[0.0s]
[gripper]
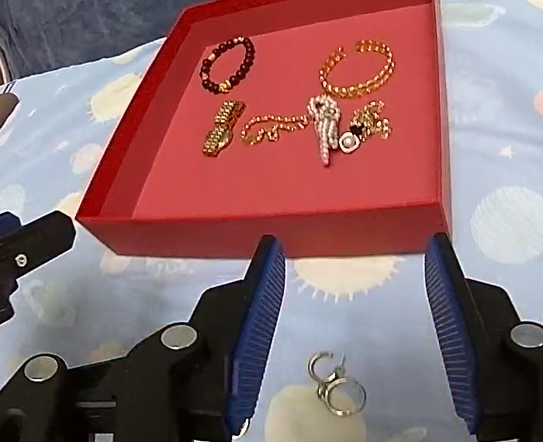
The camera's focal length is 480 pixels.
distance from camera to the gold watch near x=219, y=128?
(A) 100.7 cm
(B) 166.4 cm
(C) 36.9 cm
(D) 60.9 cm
C
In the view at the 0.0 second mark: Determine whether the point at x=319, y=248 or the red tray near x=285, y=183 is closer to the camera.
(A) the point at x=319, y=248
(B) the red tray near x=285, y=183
A
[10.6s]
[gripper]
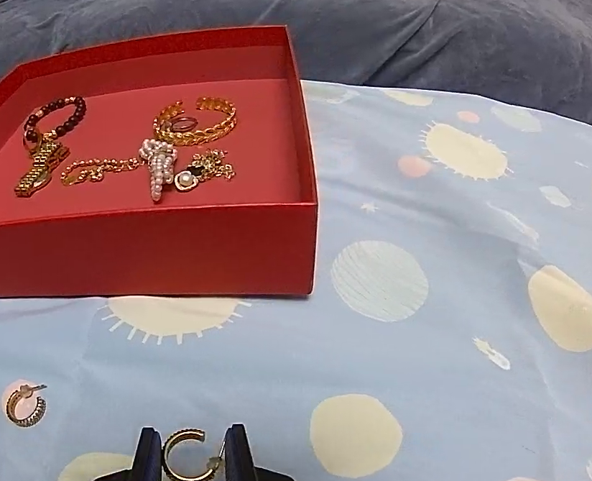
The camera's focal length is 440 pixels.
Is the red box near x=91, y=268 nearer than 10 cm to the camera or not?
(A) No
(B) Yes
A
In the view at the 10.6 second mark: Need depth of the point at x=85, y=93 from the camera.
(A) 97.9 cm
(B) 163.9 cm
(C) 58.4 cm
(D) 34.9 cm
D
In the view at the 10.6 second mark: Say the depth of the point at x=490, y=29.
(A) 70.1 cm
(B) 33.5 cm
A
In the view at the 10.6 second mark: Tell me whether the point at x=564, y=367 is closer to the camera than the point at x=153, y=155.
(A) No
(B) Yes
B
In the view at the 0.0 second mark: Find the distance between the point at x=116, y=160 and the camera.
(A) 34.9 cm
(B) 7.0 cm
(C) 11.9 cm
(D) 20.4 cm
A
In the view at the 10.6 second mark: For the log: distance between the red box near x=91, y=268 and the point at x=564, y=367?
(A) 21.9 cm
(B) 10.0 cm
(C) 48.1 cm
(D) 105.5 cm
A
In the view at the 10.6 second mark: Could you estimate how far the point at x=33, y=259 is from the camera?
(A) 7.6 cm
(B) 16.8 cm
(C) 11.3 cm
B
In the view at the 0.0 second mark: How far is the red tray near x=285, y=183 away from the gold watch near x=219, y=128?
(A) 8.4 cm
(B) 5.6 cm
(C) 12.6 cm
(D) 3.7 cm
A
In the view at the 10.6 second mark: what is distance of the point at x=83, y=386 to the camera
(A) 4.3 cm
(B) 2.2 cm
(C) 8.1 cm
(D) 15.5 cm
D
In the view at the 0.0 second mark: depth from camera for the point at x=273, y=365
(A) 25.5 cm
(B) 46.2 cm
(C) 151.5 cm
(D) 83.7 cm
A
